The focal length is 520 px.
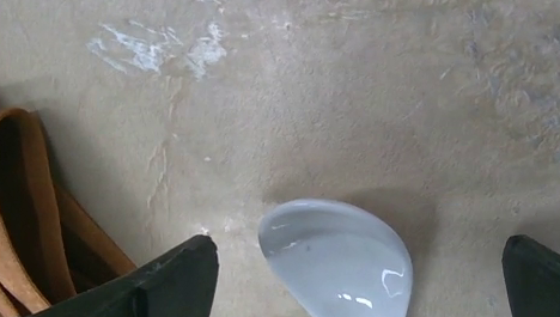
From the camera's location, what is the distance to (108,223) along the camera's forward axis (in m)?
0.195

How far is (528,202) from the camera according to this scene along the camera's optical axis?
136 mm

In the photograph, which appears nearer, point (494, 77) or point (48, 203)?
point (494, 77)

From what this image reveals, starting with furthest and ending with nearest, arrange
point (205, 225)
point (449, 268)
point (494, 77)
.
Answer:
point (205, 225)
point (449, 268)
point (494, 77)

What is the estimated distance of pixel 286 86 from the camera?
0.152 metres

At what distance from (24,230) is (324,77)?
0.112 m

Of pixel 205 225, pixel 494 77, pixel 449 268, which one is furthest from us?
pixel 205 225

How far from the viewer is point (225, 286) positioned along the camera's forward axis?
0.610ft

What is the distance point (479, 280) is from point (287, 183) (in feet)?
0.216

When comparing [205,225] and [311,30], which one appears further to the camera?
[205,225]

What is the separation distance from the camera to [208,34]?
0.156 m

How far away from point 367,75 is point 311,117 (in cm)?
2.1

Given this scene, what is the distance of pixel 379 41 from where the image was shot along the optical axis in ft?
0.451

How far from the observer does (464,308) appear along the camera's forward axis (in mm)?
154

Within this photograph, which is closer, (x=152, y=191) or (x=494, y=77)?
(x=494, y=77)

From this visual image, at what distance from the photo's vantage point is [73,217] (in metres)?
0.194

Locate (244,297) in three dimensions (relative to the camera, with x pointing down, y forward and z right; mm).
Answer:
(49, 184, -12)

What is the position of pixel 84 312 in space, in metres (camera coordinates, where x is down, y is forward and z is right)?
(0.027, 0.094, -0.033)

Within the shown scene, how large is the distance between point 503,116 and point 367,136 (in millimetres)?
38

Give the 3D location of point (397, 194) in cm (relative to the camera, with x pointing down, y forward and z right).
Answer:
(1.1, 15.0, 3.5)

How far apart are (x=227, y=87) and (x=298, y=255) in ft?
0.179

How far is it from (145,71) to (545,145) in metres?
0.119

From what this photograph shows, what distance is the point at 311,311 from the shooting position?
0.169m
